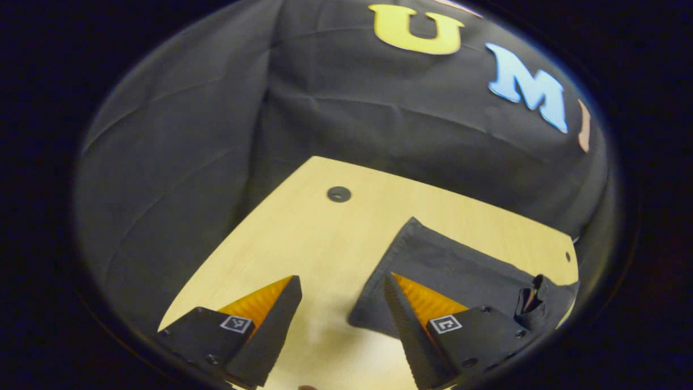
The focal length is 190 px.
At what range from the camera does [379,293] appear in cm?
22.9

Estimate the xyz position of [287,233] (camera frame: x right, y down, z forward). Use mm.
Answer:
(-112, 82, 325)

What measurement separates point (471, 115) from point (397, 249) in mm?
578

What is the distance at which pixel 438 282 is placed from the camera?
0.25 metres

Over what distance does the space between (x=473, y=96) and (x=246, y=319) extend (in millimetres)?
774

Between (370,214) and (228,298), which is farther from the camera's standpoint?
(370,214)

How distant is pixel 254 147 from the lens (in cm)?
94.7

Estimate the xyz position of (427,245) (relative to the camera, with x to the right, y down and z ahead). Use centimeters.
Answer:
(15.7, 10.9, 31.4)

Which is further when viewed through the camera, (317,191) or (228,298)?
(317,191)

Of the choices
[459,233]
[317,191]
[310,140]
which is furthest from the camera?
[310,140]

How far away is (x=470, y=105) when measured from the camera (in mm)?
453

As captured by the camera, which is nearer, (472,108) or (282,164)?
(472,108)

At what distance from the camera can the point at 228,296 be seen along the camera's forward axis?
0.651 feet

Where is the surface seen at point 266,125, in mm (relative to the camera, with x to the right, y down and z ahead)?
(-441, -445, 877)

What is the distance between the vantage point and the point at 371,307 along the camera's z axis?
210 mm

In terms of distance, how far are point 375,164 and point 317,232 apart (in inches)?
18.65

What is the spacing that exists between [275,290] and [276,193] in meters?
0.35

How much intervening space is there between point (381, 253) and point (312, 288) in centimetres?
13.6

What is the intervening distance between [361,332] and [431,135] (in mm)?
662

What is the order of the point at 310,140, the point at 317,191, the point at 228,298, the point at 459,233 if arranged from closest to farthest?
the point at 228,298 < the point at 459,233 < the point at 317,191 < the point at 310,140

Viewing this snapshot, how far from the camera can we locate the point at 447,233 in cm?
34.2

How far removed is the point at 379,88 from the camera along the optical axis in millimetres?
565

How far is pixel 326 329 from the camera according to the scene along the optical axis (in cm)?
18.2
